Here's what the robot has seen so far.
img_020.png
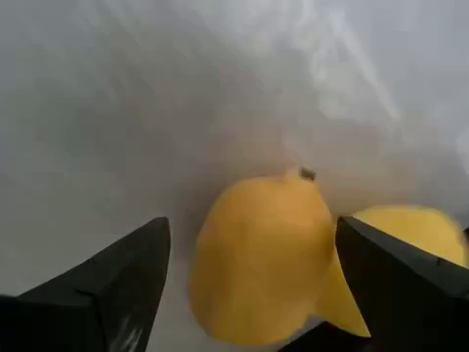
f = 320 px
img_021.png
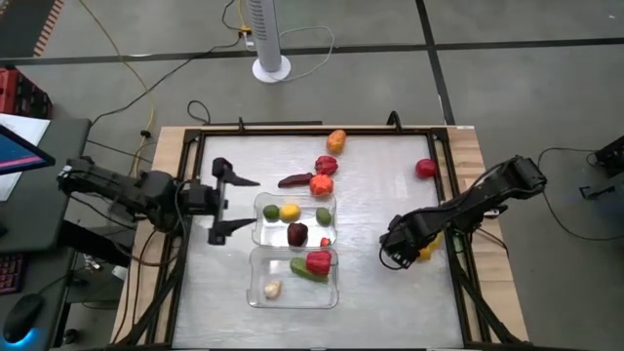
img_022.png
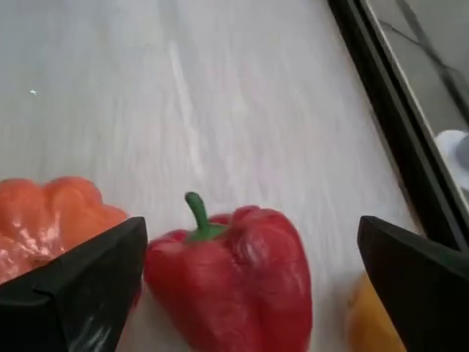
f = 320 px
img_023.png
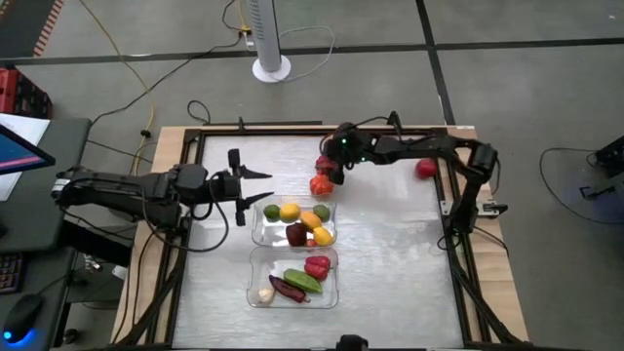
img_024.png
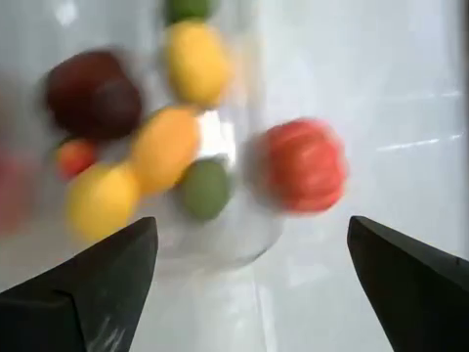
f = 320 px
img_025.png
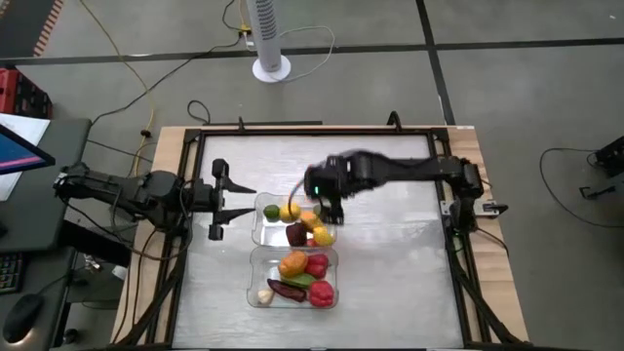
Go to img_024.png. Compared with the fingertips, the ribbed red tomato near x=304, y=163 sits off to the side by 5.5 cm right.
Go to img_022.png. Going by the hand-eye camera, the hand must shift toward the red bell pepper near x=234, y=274 down.
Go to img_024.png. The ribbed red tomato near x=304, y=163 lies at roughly 25.7 cm from the camera.
